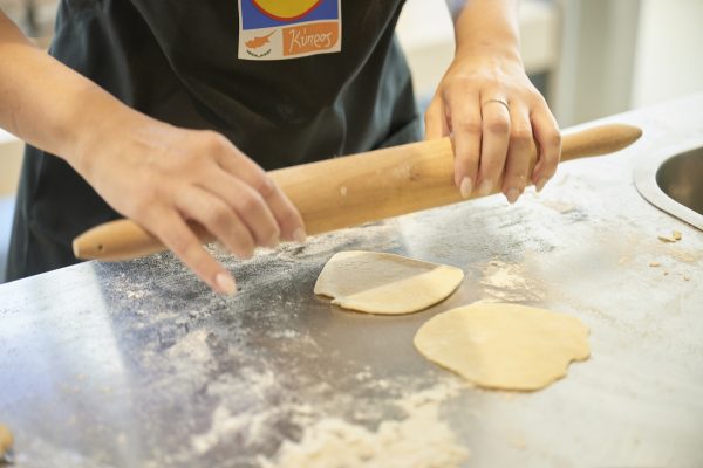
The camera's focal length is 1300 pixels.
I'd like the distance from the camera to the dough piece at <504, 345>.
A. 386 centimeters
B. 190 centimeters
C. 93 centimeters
C.
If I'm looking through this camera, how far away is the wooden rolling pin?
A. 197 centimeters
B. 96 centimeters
B.
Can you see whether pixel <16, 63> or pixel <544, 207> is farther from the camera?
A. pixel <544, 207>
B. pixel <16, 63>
A.
